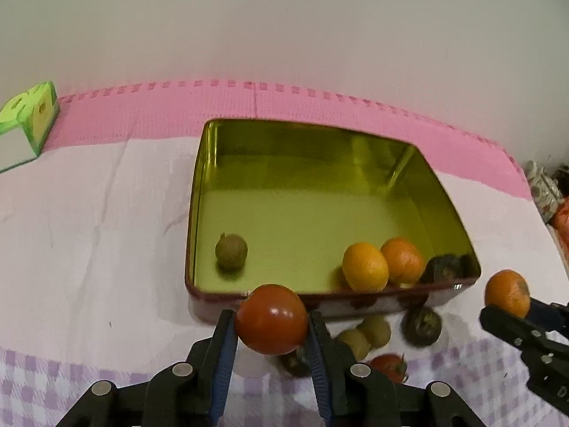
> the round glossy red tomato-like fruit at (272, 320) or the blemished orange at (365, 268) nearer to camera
the round glossy red tomato-like fruit
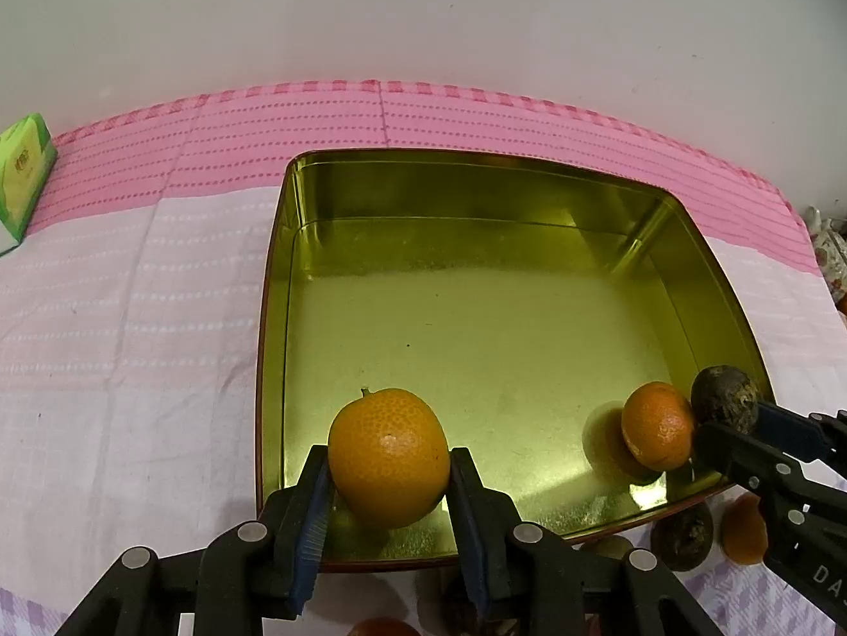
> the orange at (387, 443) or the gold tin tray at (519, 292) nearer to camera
the orange
